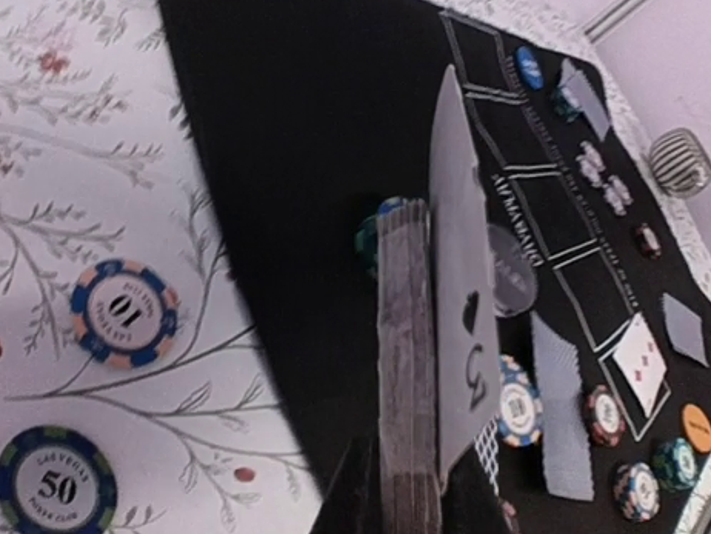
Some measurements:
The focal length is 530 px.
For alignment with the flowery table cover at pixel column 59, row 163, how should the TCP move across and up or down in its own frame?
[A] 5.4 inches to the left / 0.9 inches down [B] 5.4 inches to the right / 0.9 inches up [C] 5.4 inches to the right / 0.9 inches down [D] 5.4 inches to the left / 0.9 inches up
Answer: D
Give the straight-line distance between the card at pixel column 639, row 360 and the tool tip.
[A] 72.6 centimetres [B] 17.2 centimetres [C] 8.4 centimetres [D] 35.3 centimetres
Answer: D
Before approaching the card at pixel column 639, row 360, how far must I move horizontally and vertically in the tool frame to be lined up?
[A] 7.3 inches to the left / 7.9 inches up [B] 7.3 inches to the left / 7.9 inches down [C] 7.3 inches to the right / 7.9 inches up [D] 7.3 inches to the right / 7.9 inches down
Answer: D
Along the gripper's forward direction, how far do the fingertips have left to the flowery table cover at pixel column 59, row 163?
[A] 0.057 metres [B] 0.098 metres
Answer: B
